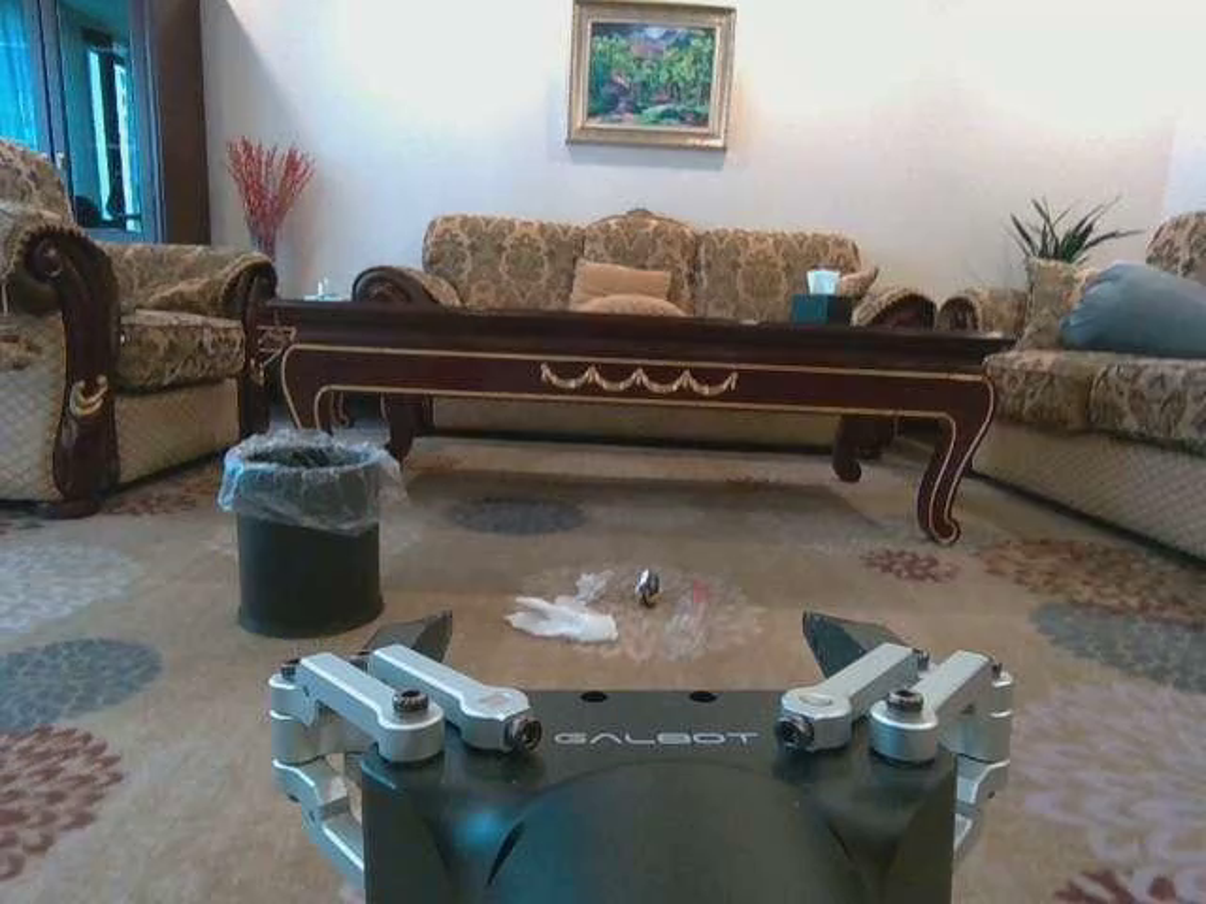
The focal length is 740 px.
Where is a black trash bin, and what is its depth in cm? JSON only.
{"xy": [298, 490], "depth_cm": 107.7}
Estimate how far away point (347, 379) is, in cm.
172.9
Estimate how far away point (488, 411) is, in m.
2.846
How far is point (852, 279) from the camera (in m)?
2.992
